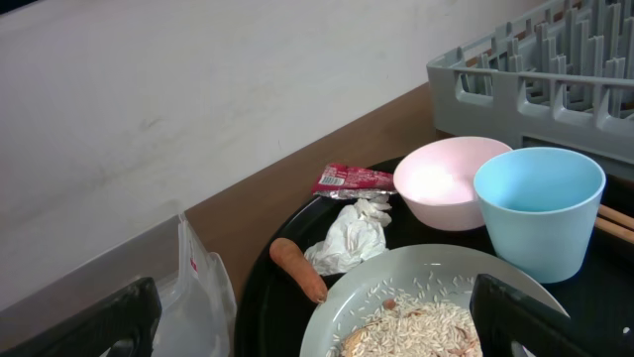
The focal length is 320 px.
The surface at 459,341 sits 8.8in from the camera.
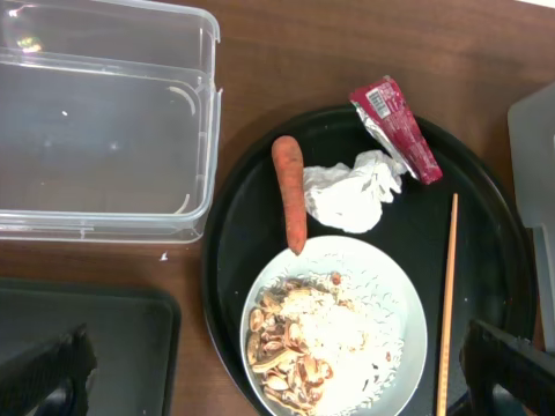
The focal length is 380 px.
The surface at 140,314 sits 13.7in from the camera.
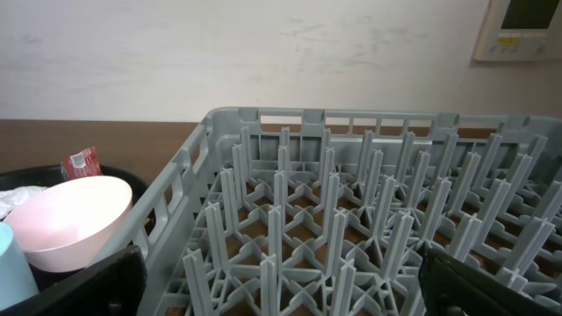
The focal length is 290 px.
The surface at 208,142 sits 15.2in from the camera.
